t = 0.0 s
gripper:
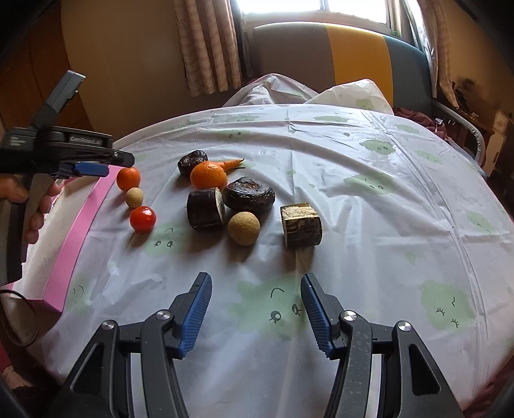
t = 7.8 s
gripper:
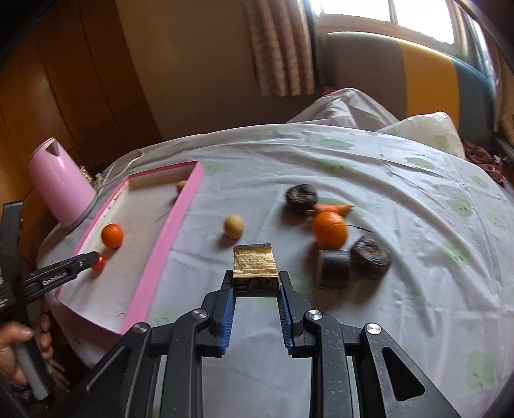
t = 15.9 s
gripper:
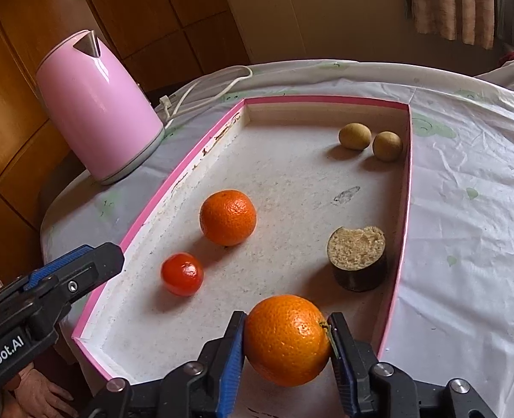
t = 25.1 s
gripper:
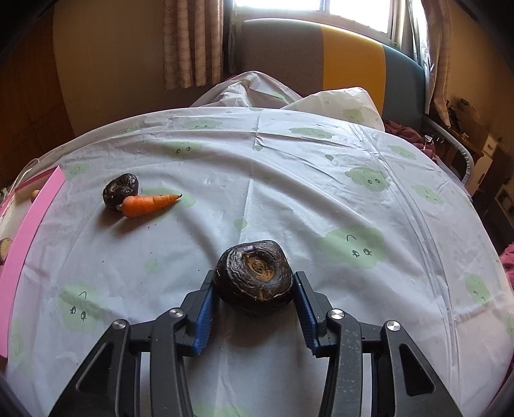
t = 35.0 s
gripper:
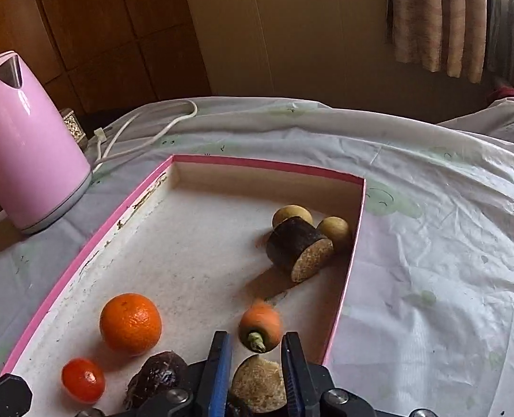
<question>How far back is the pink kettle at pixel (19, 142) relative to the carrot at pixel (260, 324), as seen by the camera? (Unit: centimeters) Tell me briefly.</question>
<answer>That's about 13.6 cm.</answer>
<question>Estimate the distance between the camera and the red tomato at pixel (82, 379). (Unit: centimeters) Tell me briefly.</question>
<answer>I'd estimate 12.6 cm.</answer>
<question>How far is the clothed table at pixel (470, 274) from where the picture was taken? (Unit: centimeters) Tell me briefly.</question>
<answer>Its depth is about 17.2 cm.</answer>
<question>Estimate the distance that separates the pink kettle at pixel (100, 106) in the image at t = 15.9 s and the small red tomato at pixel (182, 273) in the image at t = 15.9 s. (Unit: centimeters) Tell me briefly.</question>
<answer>~29.4 cm</answer>
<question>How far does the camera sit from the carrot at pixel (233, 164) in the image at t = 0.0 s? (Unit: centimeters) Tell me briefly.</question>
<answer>Roughly 24.2 cm.</answer>
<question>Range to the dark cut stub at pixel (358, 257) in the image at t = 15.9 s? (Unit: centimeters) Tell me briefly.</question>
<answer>That's 12.8 cm.</answer>
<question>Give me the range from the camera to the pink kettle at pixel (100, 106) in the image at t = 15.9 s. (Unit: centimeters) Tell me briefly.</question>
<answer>Its depth is about 30.3 cm.</answer>
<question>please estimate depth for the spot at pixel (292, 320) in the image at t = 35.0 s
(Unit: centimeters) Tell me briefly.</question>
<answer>That's 16.7 cm.</answer>
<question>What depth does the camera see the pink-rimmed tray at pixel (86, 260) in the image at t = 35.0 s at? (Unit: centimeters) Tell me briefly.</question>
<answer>I'd estimate 20.2 cm.</answer>
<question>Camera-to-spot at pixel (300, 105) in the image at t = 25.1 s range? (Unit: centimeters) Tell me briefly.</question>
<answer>Looks like 45.5 cm.</answer>
